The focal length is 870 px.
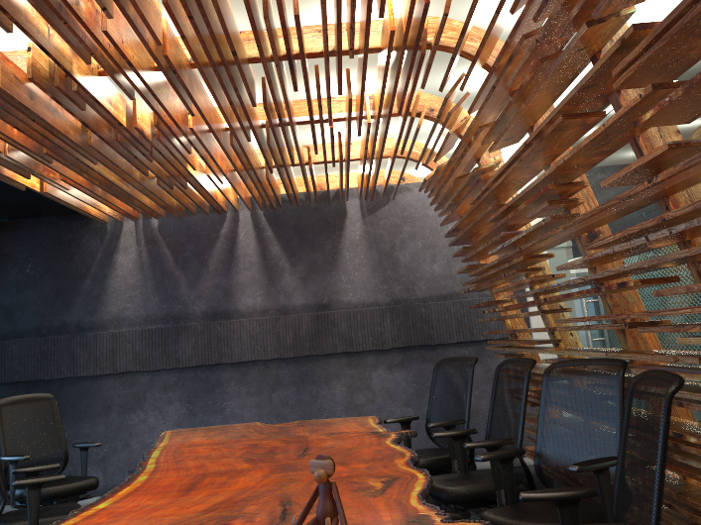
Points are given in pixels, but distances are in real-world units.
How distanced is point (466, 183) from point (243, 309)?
13.1 ft

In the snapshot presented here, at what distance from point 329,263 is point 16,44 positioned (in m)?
4.90

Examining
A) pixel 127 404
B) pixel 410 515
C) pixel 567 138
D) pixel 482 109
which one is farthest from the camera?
pixel 127 404

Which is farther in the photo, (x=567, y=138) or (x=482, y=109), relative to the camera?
(x=482, y=109)

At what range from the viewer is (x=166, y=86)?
17.6ft

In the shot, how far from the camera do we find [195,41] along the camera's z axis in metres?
4.40

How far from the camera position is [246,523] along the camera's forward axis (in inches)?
134

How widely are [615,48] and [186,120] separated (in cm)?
375

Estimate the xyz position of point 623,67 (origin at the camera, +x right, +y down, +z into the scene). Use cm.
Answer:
(98, -69, 306)

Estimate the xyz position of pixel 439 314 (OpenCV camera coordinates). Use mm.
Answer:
(978, 551, 9866)

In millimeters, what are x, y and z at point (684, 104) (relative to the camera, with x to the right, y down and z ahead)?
(1105, -517, 2848)

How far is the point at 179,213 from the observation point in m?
9.59

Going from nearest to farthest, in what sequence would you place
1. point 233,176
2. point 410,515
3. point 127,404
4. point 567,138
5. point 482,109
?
point 410,515 < point 567,138 < point 482,109 < point 233,176 < point 127,404

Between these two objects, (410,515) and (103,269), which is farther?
(103,269)

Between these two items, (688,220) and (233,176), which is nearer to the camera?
(688,220)

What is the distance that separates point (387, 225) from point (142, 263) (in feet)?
9.14

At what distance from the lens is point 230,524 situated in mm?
3415

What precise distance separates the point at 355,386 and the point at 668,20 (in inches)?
298

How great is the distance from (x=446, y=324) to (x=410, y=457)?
16.9 feet

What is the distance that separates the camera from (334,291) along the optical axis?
9900 millimetres

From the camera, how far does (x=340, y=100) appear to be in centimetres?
672

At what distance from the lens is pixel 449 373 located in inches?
278

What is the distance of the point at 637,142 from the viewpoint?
12.0ft
